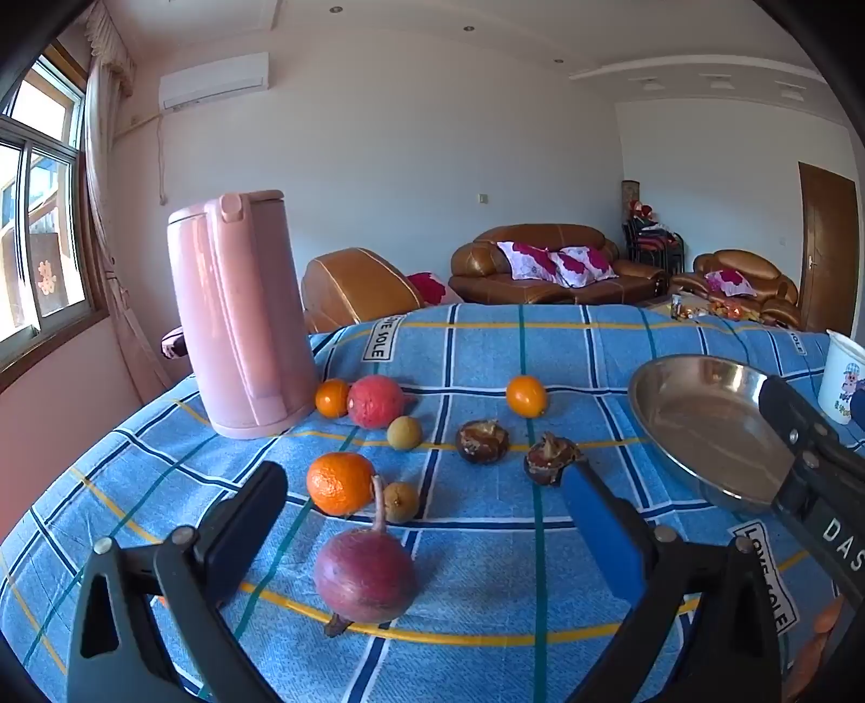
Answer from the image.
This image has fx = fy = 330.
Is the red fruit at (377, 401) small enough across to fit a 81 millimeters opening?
Yes
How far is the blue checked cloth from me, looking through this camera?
130 millimeters
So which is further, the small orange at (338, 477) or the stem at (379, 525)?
The small orange
